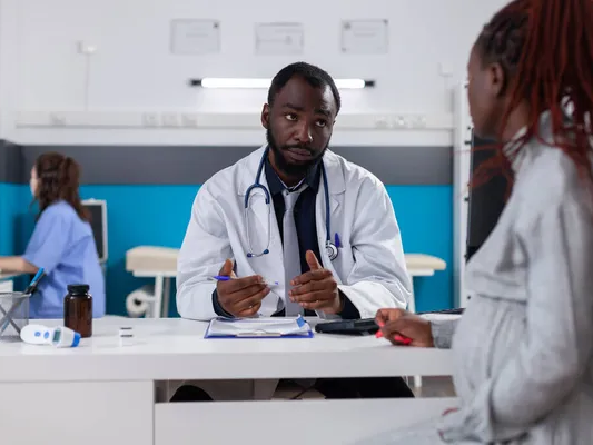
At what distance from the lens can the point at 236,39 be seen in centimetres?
494

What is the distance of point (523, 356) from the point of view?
0.89 m

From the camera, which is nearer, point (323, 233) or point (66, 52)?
point (323, 233)

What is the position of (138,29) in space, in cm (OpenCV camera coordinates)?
(-100, -123, 493)

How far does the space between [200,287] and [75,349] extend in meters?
0.45

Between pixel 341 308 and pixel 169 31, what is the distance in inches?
143

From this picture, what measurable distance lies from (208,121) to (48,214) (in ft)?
5.02

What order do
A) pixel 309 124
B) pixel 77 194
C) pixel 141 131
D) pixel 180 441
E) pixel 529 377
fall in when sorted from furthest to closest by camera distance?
pixel 141 131
pixel 77 194
pixel 309 124
pixel 180 441
pixel 529 377

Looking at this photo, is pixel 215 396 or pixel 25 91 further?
pixel 25 91

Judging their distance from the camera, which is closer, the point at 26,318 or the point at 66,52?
the point at 26,318

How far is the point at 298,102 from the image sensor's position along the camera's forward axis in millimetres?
1933

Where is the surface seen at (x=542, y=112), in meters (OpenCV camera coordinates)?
(0.31, -0.14, 0.96)

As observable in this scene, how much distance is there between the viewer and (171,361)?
130 cm

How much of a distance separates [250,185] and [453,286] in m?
3.24

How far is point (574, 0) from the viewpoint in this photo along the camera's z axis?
95 centimetres

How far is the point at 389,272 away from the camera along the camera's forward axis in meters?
1.90

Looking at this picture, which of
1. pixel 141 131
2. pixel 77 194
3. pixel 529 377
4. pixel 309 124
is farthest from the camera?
pixel 141 131

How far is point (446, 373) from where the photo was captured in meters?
1.33

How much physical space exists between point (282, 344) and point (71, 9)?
4.11 m

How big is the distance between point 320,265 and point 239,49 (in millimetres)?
3271

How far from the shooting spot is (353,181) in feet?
6.62

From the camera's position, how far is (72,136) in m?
4.83

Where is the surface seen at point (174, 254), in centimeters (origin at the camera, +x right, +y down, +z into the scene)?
(-70, 18, 441)
